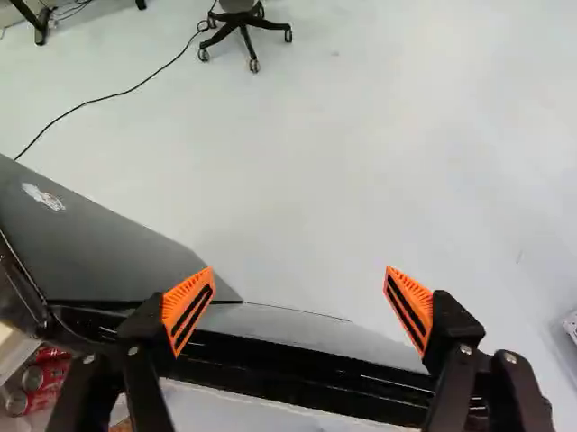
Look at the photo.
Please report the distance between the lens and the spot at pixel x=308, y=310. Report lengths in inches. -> 37 inches
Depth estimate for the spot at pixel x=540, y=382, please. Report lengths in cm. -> 84 centimetres
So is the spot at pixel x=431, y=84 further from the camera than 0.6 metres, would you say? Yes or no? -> Yes
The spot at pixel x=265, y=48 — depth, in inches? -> 61 inches
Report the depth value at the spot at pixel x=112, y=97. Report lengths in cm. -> 140 centimetres
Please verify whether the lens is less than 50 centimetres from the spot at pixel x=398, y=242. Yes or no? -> No
